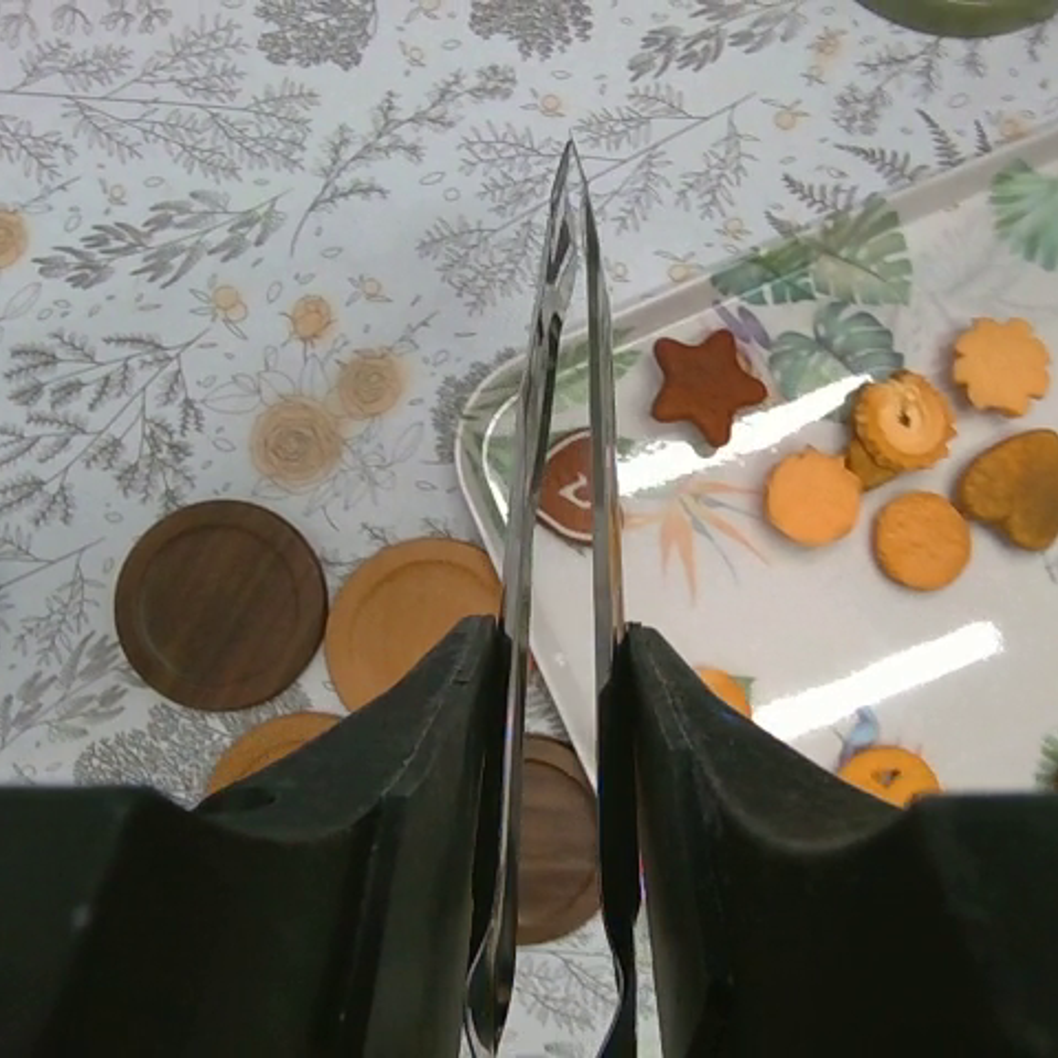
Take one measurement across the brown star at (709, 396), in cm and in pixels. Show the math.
Real span ≈ 4.7 cm
Edges: (709, 336), (709, 444)
Span in pixels = 444 − 336 = 108 px
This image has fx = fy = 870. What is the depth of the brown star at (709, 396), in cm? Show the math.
Distance = focal length × real span ÷ span in pixels = 870 × 4.7 ÷ 108 = 37.9 cm
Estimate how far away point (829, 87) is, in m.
0.396
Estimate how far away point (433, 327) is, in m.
0.382
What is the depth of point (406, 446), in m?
0.379
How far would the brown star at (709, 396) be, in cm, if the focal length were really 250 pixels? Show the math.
Distance = focal length × real span ÷ span in pixels = 250 × 4.7 ÷ 108 = 10.9 cm
